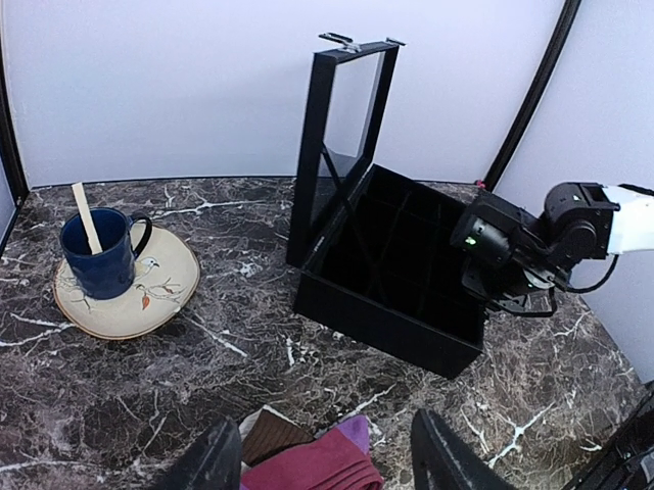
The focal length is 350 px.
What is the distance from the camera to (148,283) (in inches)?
16.65

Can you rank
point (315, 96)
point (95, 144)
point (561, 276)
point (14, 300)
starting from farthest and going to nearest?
point (95, 144) > point (14, 300) > point (561, 276) > point (315, 96)

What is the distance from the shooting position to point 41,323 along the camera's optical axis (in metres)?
0.341

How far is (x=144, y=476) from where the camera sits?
26.1 centimetres

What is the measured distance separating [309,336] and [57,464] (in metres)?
0.337

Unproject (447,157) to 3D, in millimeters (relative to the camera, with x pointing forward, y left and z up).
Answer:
(856, -335, 231)

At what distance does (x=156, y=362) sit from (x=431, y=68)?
0.730m

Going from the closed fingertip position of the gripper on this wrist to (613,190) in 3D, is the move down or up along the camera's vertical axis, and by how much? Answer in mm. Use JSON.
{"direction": "up", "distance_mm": 106}

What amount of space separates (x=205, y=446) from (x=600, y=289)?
0.921 meters

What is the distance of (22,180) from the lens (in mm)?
507

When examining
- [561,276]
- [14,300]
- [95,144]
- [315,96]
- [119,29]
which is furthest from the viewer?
[95,144]

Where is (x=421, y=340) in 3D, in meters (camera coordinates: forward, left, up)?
(0.399, -0.124, -0.113)

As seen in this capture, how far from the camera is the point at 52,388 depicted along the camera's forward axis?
29.1cm

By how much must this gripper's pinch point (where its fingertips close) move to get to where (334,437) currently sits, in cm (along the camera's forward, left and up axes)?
(23.1, -1.4, -14.3)

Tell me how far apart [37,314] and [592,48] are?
1.216 meters

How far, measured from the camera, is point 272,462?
0.926ft

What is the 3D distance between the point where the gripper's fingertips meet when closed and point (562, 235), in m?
0.297

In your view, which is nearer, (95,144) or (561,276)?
(561,276)

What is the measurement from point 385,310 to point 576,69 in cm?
82.2

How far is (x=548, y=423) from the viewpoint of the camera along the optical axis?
39.2 cm

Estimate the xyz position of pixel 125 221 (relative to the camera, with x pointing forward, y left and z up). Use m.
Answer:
(0.375, 0.230, 0.030)

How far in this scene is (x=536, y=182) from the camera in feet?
2.717

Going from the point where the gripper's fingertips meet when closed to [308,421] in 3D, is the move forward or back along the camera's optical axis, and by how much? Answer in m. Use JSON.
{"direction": "forward", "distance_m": 0.261}

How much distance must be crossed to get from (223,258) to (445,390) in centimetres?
36.0

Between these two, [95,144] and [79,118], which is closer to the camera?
[79,118]

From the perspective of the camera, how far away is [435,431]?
0.073 metres

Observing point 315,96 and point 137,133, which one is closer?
point 315,96
